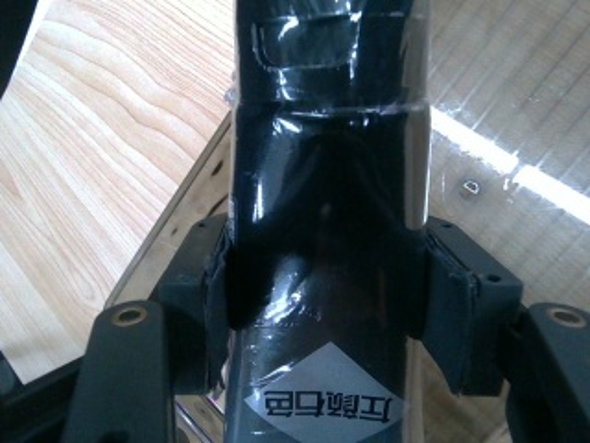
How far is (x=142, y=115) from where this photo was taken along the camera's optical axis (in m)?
0.248

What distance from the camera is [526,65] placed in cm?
17.3

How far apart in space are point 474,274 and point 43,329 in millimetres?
302

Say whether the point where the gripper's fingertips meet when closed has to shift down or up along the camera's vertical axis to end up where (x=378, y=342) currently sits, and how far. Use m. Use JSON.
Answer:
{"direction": "down", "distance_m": 0.018}

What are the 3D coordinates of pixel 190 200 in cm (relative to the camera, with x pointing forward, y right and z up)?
(15.4, -4.0, 0.8)

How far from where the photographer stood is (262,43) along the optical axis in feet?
0.247

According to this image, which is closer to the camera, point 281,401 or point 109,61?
point 281,401

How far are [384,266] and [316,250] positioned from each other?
0.014m

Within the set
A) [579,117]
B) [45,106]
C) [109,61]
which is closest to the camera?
[579,117]

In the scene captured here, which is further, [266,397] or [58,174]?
[58,174]

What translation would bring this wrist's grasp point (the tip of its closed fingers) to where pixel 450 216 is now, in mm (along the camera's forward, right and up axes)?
(71, 64, 9)

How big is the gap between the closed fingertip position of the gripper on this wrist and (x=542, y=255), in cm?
11.5

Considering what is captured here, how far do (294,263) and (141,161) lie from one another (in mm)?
199

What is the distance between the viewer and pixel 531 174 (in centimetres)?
17.2

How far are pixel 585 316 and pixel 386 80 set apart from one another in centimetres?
5.3

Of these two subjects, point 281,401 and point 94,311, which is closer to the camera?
point 281,401

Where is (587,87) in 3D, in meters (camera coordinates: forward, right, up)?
(0.165, 0.120, 0.055)

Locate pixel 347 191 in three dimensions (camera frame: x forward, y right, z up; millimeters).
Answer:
(78, 10, 6)

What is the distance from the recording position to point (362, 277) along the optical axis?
80 millimetres

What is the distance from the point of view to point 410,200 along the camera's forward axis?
0.080 m

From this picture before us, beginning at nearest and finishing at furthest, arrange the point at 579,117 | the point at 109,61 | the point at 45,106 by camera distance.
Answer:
the point at 579,117
the point at 109,61
the point at 45,106

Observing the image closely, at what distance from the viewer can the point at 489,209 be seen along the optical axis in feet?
0.584

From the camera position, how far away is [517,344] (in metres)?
0.070

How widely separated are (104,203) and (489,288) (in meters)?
0.247

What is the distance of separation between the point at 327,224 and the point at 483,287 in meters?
0.030

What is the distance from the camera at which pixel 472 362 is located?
7.5 centimetres

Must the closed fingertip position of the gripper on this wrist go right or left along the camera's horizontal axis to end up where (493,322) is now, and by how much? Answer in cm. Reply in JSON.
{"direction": "right", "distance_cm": 2.9}
